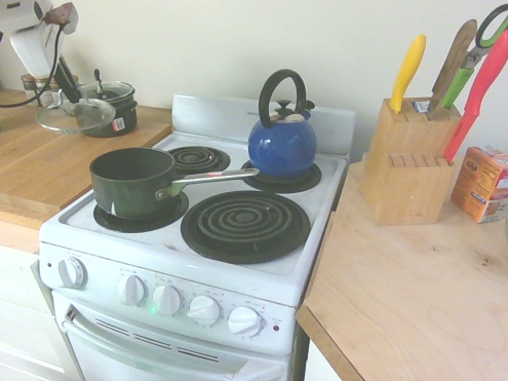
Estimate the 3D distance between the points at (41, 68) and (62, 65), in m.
0.103
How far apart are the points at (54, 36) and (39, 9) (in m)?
0.092
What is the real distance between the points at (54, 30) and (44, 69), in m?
0.135
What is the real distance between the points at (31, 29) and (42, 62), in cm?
5.1
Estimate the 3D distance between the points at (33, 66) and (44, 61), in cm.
2.1
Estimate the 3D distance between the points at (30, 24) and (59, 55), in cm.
12.7
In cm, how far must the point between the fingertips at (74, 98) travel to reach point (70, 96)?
1.4
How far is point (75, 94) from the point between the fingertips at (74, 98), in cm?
1.5
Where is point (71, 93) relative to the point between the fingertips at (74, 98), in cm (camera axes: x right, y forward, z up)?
0.1, -1.7, 0.3
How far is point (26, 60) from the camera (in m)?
0.662
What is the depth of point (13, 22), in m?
0.631
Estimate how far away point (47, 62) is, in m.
0.673
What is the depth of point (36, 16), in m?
0.643
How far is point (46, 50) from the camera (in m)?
0.687
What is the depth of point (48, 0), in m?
0.689
